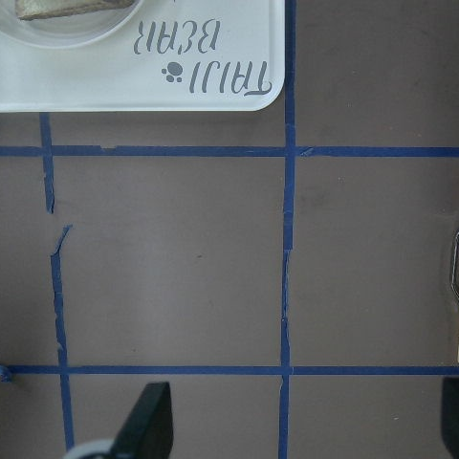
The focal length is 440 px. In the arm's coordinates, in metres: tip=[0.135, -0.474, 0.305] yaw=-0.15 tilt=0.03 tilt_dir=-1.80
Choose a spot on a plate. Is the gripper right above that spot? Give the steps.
Plate: pixel (76, 31)
Spot straight below the gripper: (283, 249)
Gap right in the image: about -0.196 m
Gap up in the image: about 0.218 m
Image right, in the arm's axes = (cos(yaw), sin(yaw)) = (cos(-0.15), sin(-0.15)) = (0.989, -0.149)
Image up, in the arm's axes = (-sin(yaw), cos(yaw)) = (0.149, 0.989)
Move = gap right * image right + gap up * image up = -0.196 * (0.989, -0.149) + 0.218 * (0.149, 0.989) = (-0.161, 0.245) m
New position = tip + move = (0.135, -0.474) + (-0.161, 0.245) = (-0.026, -0.229) m
Length of the move = sqrt((-0.161)^2 + 0.245^2) = 0.293 m
Lined up (within 0.02 m)? 0.293 >= 0.02, so no
